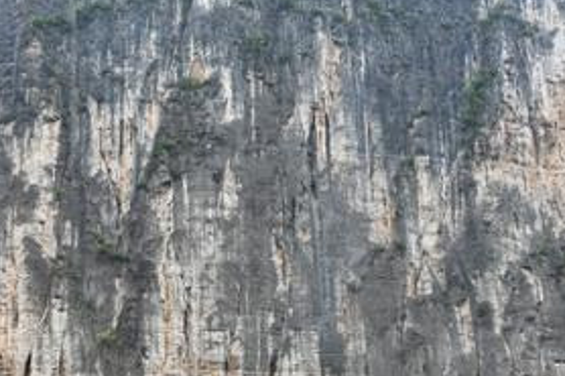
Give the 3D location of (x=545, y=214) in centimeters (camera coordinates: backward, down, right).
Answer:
(-3384, 94, 902)

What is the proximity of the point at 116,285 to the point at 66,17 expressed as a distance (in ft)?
33.9

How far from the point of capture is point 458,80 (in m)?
35.1

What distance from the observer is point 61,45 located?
3313 centimetres

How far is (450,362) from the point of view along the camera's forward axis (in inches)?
1210

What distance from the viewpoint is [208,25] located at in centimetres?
3418

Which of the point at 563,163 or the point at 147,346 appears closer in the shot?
the point at 147,346

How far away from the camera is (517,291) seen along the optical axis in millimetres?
32119

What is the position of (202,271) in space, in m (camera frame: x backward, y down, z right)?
(-30.09, 2.67, -2.58)

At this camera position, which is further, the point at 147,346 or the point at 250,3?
the point at 250,3

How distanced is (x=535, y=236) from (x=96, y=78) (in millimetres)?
16096

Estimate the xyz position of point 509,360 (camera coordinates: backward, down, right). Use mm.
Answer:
(-31058, 5561, 7214)

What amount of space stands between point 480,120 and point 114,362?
15.4 meters

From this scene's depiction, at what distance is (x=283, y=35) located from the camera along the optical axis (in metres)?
34.5

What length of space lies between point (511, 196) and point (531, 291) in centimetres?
347

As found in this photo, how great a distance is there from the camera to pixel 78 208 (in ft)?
101

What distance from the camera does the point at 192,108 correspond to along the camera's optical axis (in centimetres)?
3263

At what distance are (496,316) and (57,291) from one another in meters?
14.3

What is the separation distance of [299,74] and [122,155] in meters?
6.89

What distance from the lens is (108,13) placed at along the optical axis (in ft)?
112
